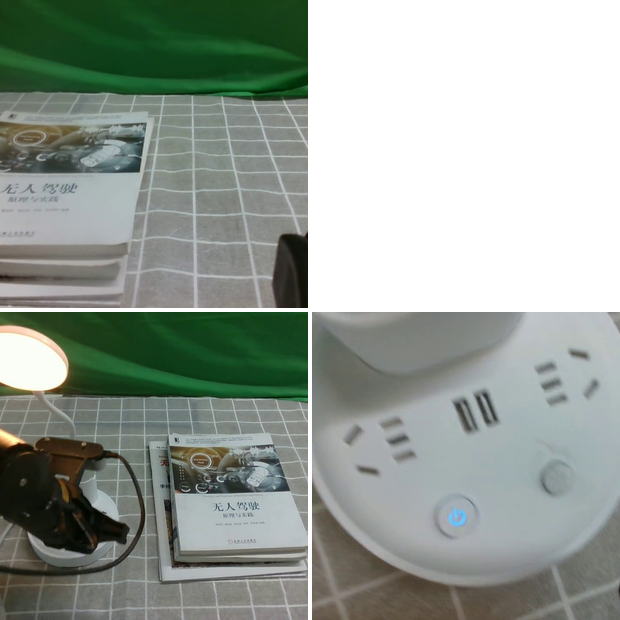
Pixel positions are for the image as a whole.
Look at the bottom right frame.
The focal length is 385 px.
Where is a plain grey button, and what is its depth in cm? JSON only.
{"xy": [556, 477], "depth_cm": 15.8}
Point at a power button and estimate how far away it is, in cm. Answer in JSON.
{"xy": [456, 517], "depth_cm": 15.4}
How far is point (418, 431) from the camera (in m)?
0.152
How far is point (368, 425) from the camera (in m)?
0.151
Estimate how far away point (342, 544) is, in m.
0.178
